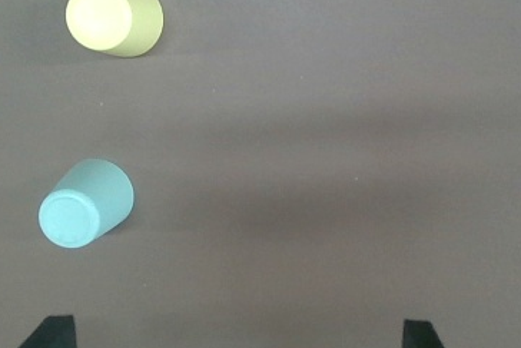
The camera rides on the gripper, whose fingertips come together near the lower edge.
Can you tell how far the yellow cup located at (x=113, y=17) is from the camera?
468 mm
Can you tell how far the light blue cup located at (x=92, y=199) is from the camera?
504 mm
how much sideways and how much vertical for the gripper to target the yellow cup located at (x=113, y=17)
left 128 mm / up 119 mm
Is the light blue cup located at (x=92, y=199) to your left, gripper-wise?
yes
